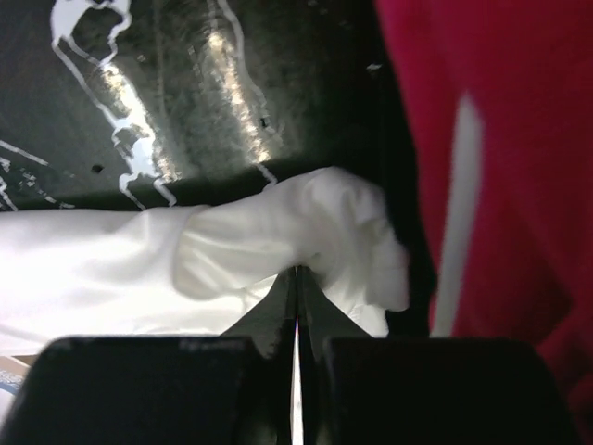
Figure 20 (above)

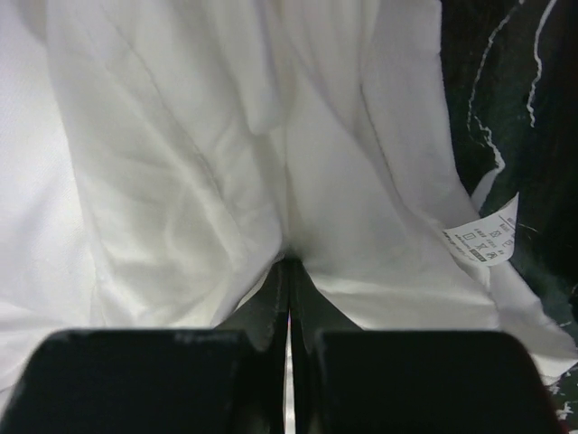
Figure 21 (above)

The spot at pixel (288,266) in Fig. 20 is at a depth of 13.0 cm.
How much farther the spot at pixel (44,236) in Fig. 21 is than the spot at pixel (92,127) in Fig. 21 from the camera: 2.7 cm.
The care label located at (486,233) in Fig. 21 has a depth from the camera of 12.1 cm.
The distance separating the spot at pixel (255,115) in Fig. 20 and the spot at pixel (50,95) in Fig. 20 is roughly 6.8 cm.
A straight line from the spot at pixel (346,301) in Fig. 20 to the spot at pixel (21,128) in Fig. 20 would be 13.2 cm long.
